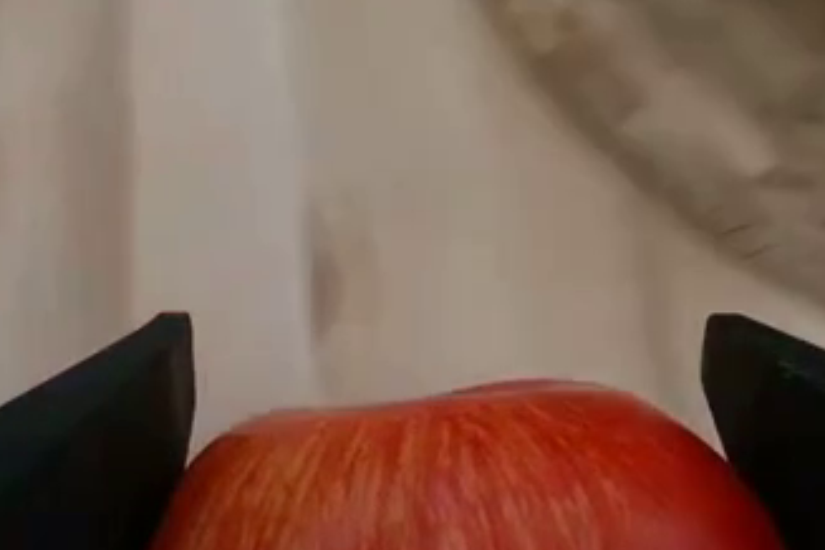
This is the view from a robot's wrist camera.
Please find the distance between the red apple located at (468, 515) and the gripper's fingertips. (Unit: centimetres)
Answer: The red apple located at (468, 515) sits 3.7 cm from the gripper's fingertips.
